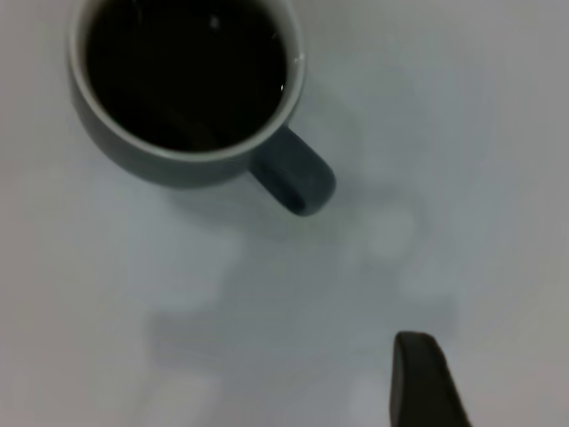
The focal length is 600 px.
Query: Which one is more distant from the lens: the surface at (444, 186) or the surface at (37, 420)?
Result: surface at (444, 186)
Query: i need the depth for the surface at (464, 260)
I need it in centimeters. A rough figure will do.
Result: 28
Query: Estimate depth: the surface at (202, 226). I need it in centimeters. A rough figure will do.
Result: 25
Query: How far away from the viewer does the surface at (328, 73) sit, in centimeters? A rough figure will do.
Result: 27
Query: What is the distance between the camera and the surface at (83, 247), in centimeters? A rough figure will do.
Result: 24
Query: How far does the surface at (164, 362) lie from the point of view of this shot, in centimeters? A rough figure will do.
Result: 25
